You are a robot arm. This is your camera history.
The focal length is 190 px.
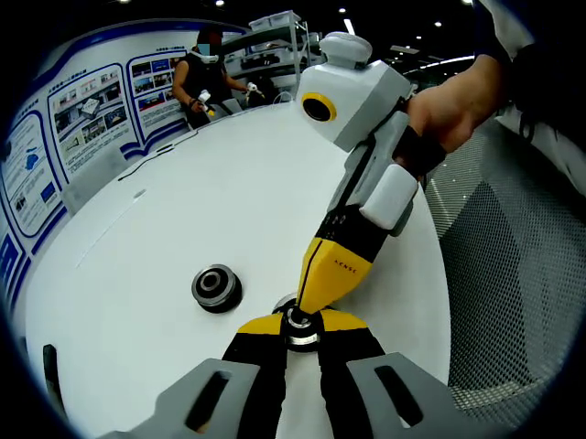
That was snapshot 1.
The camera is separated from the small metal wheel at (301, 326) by 120 mm.
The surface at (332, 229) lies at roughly 109 mm from the camera.
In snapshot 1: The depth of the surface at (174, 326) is 135 mm.
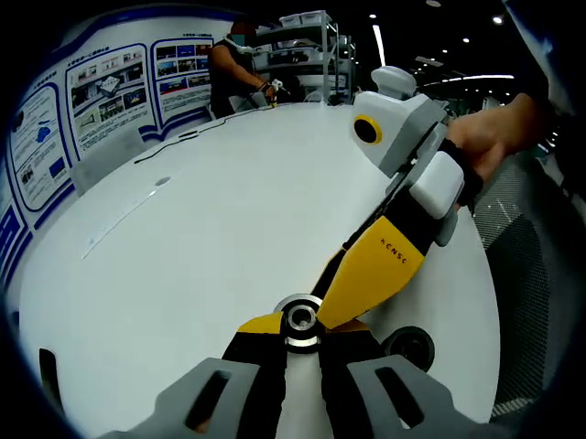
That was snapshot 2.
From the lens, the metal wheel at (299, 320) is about 126 mm away.
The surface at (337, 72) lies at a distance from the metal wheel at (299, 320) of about 3199 mm.
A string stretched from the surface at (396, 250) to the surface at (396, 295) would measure 97 mm.
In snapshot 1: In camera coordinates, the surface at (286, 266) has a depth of 181 mm.
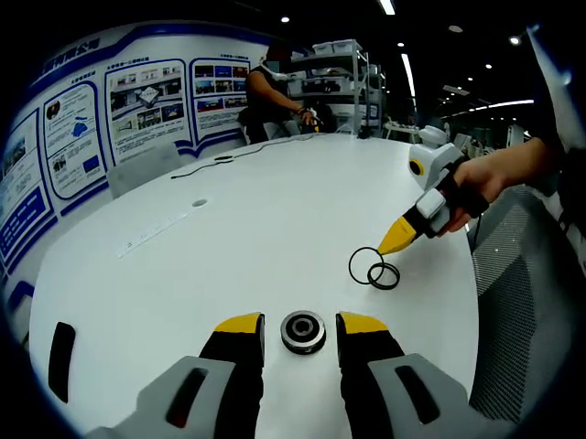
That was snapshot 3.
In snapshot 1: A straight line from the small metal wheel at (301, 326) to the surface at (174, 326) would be 120 mm long.
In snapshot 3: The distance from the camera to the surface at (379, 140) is 1337 mm.
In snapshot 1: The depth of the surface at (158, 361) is 105 mm.
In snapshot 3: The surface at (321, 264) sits 263 mm from the camera.
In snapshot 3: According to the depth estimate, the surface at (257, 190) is 502 mm from the camera.
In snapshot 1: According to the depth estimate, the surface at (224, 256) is 198 mm from the camera.
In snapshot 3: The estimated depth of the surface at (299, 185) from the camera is 517 mm.
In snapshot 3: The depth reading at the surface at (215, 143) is 2172 mm.
